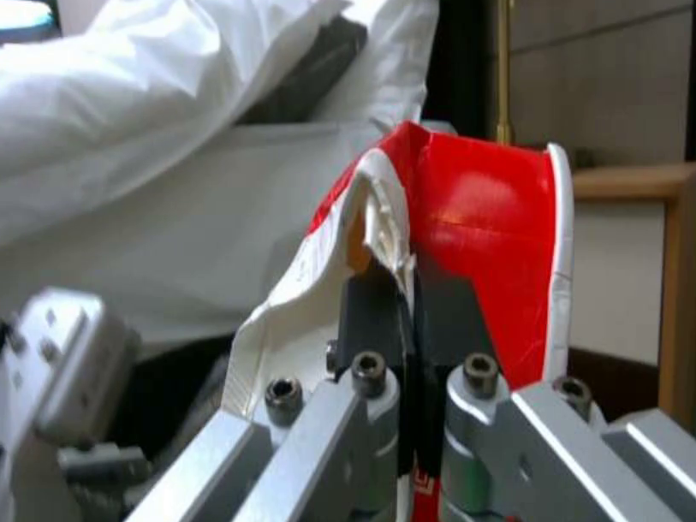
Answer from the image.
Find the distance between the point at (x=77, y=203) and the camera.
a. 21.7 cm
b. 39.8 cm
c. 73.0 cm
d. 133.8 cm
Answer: b.
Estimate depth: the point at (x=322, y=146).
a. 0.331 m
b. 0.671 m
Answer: b.
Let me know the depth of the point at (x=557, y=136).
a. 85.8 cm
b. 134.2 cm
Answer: a.
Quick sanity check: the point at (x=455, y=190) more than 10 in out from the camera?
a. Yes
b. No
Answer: b.
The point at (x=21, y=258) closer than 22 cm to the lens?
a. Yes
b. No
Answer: b.
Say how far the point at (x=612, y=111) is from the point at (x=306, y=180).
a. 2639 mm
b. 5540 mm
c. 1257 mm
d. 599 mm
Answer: d.
